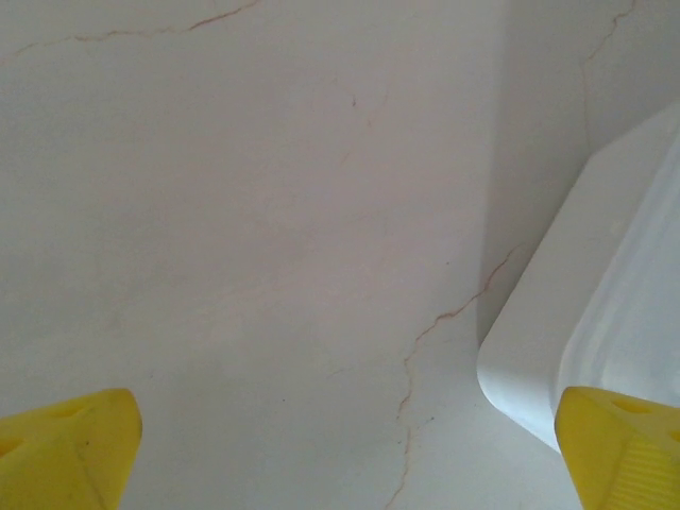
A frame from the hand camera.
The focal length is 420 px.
(1) Along the viewing direction, how far away is point 26,453? Answer in m.
Solution: 0.065 m
(2) Along the viewing direction, how far away is point 156,494? Answer in m.
Solution: 0.153 m
(3) Along the viewing direction, how far away is point 388,44? Answer in m.
Solution: 0.199 m
(4) Along the viewing direction, how far away is point 536,463? Answer in m.
Solution: 0.173 m
